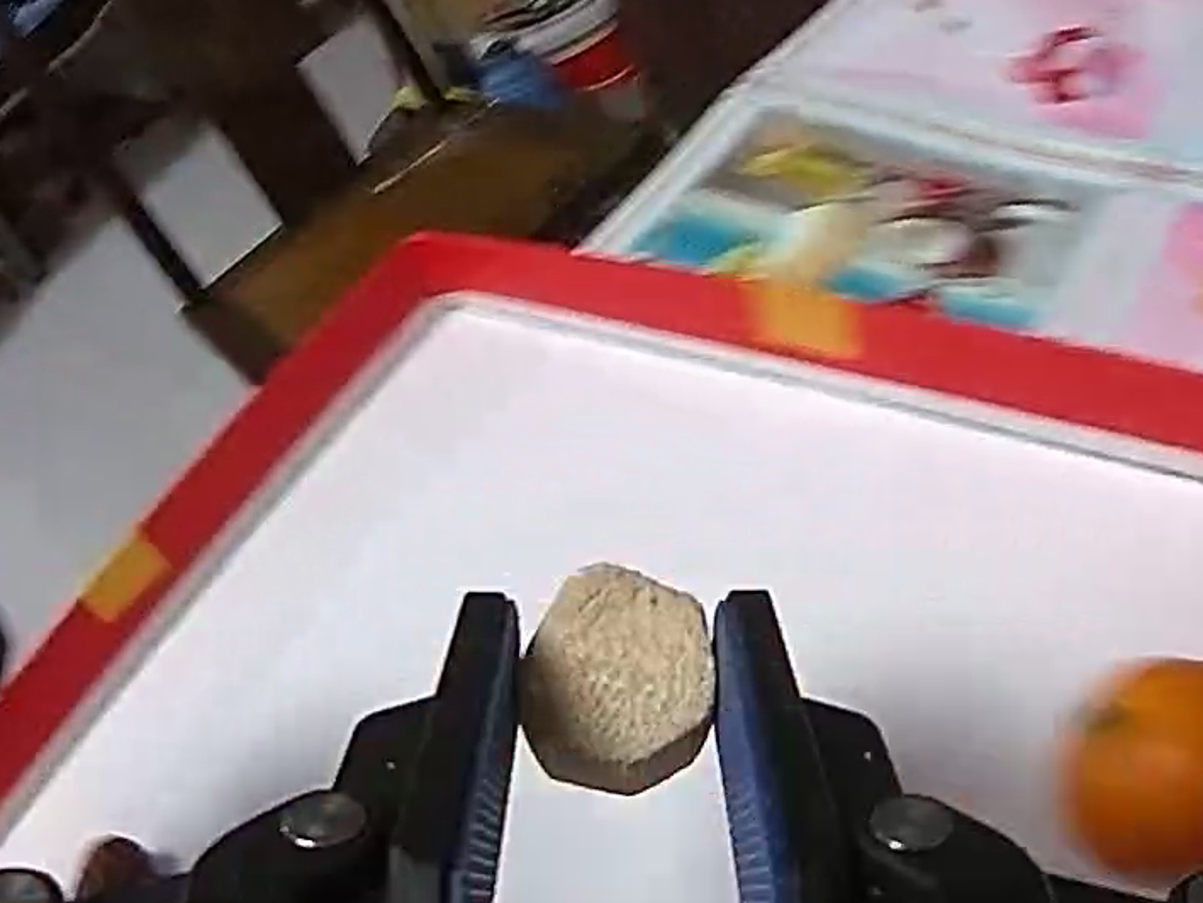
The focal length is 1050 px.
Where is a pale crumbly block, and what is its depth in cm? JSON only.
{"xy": [623, 650], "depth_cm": 11.5}
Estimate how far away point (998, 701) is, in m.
0.171
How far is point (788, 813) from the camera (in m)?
0.081
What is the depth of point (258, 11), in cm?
106.0
